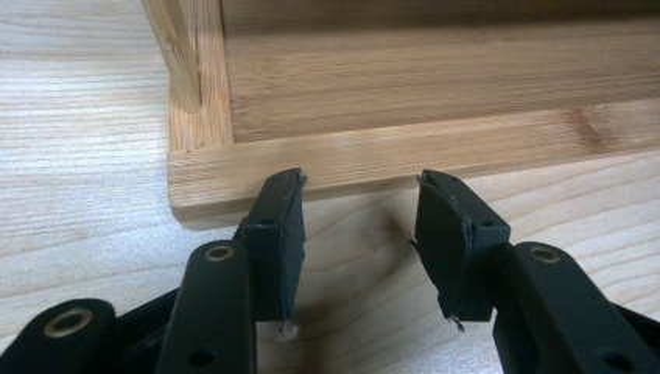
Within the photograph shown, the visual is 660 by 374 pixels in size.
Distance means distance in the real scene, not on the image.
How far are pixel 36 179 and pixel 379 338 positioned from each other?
0.119 metres

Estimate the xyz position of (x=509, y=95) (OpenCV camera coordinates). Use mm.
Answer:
(76, -39, 143)

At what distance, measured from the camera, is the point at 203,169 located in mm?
106

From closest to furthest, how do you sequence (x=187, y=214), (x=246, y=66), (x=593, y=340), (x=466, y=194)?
(x=593, y=340) < (x=466, y=194) < (x=187, y=214) < (x=246, y=66)

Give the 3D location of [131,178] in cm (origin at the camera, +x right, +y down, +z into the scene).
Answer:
(-6.6, -0.3, 11.2)

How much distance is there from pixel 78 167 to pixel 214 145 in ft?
0.151

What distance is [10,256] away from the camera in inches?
3.82

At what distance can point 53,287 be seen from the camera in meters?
0.094

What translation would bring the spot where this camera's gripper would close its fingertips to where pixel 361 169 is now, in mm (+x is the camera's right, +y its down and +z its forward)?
(1, -8, 1)

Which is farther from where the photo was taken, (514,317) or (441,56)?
(441,56)

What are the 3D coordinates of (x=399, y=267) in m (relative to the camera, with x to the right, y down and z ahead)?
(0.022, 0.026, 0.108)

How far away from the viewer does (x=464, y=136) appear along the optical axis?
123 mm

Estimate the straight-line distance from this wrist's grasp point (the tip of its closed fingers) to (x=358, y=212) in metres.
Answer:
0.007

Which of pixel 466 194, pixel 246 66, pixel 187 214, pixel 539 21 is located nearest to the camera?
pixel 466 194

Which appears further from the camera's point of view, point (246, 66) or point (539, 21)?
point (539, 21)

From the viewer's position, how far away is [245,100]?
0.415 feet

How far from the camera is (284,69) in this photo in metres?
0.136

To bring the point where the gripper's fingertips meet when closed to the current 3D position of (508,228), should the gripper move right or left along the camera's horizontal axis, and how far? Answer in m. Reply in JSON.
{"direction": "right", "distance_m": 0.028}

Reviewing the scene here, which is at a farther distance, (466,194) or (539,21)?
(539,21)

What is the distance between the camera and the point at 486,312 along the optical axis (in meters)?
0.077

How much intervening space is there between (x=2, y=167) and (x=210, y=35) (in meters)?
0.084

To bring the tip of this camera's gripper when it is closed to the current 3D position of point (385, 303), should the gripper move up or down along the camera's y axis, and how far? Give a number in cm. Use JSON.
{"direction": "down", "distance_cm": 3.3}

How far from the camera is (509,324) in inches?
2.65

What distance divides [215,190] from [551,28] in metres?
0.178

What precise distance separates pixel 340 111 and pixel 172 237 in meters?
0.074

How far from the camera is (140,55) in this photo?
5.36 inches
